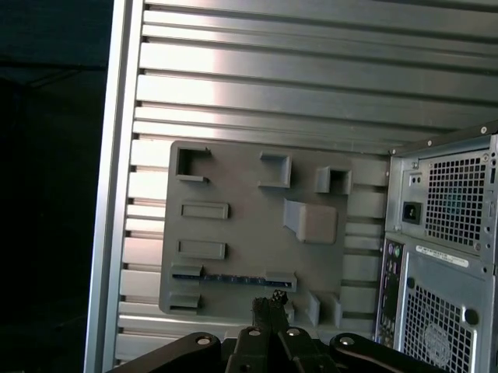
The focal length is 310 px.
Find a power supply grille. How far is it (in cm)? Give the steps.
Position in the image: (454, 214)
Edge pixels: (451, 241), (458, 159)
Apparent size = √((458 - 451)² + (241 - 159)²) = 82 px
Physical size ≈ 7.4 cm
Depth = focal length · physical size / apparent size = 310 · 7.4 / 82 = 28.0 cm
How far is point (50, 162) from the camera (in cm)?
116.0
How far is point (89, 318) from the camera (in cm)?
37.4
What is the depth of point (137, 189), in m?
0.376
